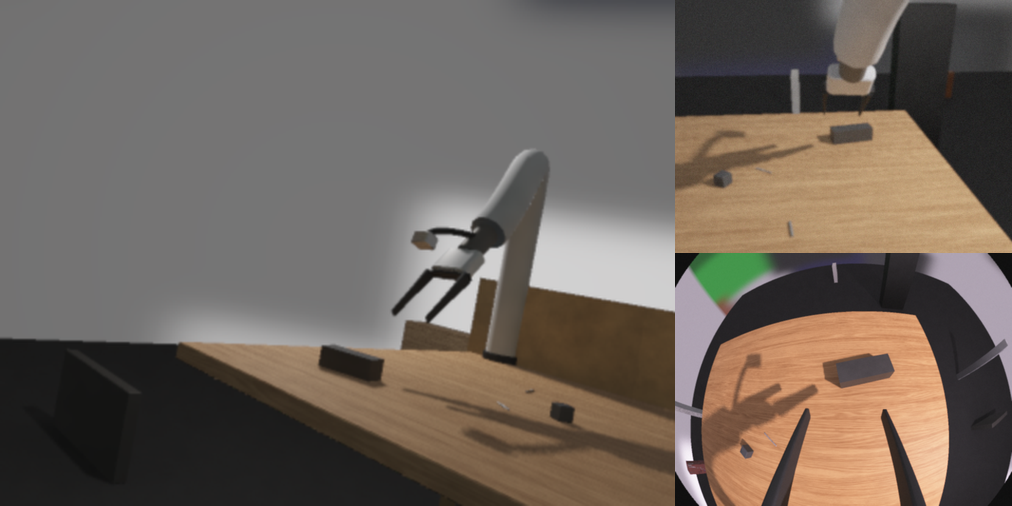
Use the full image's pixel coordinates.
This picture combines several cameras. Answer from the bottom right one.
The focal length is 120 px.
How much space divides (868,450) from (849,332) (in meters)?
0.27

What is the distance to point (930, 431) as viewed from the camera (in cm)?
19.4

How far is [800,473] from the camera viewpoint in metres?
0.18

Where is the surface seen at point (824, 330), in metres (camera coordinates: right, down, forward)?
(-0.052, -0.132, 0.301)

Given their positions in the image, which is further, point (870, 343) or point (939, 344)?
point (939, 344)

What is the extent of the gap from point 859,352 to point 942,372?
5.115ft

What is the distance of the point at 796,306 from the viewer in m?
1.80

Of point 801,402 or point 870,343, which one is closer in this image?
point 801,402

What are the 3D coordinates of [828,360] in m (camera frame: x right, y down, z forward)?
(-0.034, -0.042, 0.267)

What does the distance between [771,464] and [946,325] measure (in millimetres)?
2748

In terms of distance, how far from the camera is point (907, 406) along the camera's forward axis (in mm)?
219

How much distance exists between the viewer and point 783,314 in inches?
69.32

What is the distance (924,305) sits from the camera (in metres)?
1.66

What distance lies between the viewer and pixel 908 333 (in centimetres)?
28.3

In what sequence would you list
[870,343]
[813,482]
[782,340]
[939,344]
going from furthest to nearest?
[939,344] → [782,340] → [870,343] → [813,482]

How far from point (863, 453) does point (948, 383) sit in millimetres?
1609

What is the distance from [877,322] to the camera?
11.87 inches
